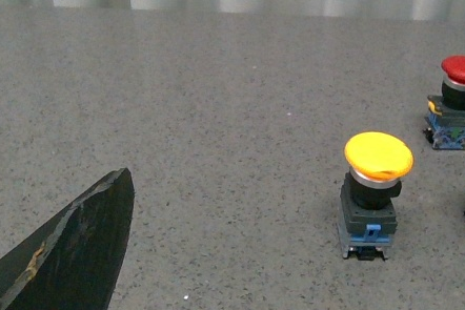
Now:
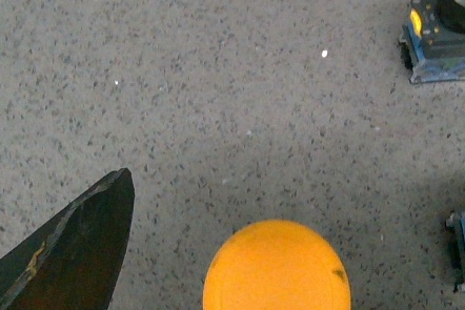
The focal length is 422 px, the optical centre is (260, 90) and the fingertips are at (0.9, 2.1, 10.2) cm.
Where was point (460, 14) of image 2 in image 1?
[454, 95]
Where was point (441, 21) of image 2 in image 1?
[445, 105]
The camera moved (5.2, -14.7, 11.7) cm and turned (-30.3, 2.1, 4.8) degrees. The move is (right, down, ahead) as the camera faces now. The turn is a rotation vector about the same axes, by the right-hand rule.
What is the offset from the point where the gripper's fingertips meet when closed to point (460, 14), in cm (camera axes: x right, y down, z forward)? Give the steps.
In image 1: (454, 95)
Lens distortion: small
Corrected for the turn = (454, 95) rotated by (30.3, -2.1, -4.8) degrees = (454, -167)
Shift in y = -167 - 14 = -181 px
Pixels from centre = -167 - 90 = -257 px
Depth = (focal length * move down - pixels from centre * move ahead) / shift = (422 * (-14.7) - (-257) * 11.7) / (-181) = (-6203.4 - (-3006.9)) / (-181) = -3196.5 / (-181) = 17.7 cm
Right of the camera = (x - centre x) * depth / focal length = (460 - 260) * 17.7 / 422 = 8.4 cm
Down from the camera = (y - centre y) * depth / focal length = (14 - 90) * 17.7 / 422 = -3.2 cm
From the fingertips = (right, down, depth) - fingertips = (8.4, -3.2, 17.7) - (0.9, 2.1, 10.2) = (7.5, -5.3, 7.5) cm
Between the fingers? no
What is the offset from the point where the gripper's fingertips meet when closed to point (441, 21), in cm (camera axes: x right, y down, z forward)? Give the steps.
In image 1: (445, 105)
Lens distortion: small
Corrected for the turn = (445, 105) rotated by (30.3, -2.1, -4.8) degrees = (442, -153)
Shift in y = -153 - 21 = -174 px
Pixels from centre = -153 - 90 = -243 px
Depth = (focal length * move down - pixels from centre * move ahead) / shift = (422 * (-14.7) - (-243) * 11.7) / (-174) = (-6203.4 - (-2843.1)) / (-174) = -3360.3 / (-174) = 19.3 cm
Right of the camera = (x - centre x) * depth / focal length = (441 - 260) * 19.3 / 422 = 8.3 cm
Down from the camera = (y - centre y) * depth / focal length = (21 - 90) * 19.3 / 422 = -3.2 cm
From the fingertips = (right, down, depth) - fingertips = (8.3, -3.2, 19.3) - (0.9, 2.1, 10.2) = (7.4, -5.3, 9.1) cm
Between the fingers? no
